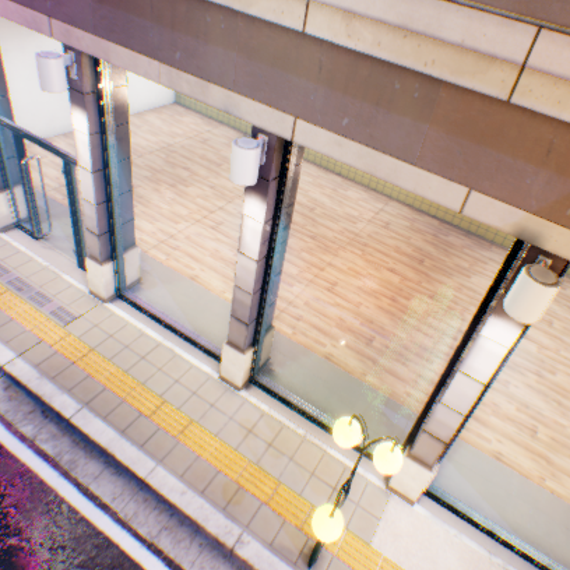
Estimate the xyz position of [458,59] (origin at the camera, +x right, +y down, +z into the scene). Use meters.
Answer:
(1.27, -1.65, 2.99)

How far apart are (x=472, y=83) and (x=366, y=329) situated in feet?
19.6

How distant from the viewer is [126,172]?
6962mm

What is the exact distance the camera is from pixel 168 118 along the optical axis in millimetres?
14027

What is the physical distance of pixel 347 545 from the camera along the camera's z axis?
586 centimetres

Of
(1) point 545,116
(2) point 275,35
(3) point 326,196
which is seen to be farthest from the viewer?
(3) point 326,196

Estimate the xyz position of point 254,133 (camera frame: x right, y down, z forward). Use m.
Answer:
(-0.30, -1.60, 4.53)

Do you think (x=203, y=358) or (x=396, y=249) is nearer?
(x=203, y=358)

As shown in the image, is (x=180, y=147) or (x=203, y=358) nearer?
(x=203, y=358)

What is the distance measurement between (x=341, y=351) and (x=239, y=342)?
7.25ft

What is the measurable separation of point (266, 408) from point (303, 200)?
6.14m

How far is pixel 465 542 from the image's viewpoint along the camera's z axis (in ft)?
19.8

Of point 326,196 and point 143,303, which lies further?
point 326,196

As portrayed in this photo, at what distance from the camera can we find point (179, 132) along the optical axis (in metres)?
13.4

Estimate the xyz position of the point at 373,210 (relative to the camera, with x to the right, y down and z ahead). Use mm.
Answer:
(2422, -2061, 11743)

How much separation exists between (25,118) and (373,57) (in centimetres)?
1074

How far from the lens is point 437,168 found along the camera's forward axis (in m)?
3.64

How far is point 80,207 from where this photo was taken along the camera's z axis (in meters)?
10.0

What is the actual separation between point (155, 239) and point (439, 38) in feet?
25.2

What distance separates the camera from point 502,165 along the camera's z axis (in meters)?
3.33

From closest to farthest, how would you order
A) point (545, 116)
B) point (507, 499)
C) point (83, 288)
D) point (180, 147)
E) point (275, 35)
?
point (545, 116)
point (275, 35)
point (507, 499)
point (83, 288)
point (180, 147)

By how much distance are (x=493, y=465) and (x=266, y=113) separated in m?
6.06

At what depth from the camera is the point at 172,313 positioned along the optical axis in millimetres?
8162
